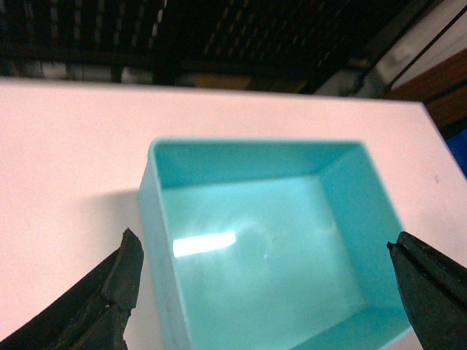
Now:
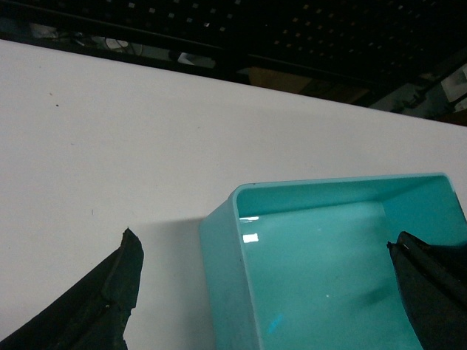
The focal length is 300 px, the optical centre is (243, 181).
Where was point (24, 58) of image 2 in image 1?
out of view
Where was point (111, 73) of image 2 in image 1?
[34, 91]
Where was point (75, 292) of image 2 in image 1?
on the gripper
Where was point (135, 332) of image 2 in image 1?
hidden
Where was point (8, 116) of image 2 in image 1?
out of view
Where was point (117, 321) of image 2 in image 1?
on the gripper
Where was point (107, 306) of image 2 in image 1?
on the gripper
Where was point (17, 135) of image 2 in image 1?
out of view
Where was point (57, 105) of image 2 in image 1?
out of view
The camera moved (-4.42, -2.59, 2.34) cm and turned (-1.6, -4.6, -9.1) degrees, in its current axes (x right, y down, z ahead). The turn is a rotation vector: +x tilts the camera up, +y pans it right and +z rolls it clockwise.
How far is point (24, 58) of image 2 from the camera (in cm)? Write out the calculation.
In image 1: out of view, so can't triangulate
Estimated depth ≈ 27.9 cm
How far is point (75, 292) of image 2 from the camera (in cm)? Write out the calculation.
In image 1: it moves with the camera, so can't triangulate
Estimated depth ≈ 7.5 cm
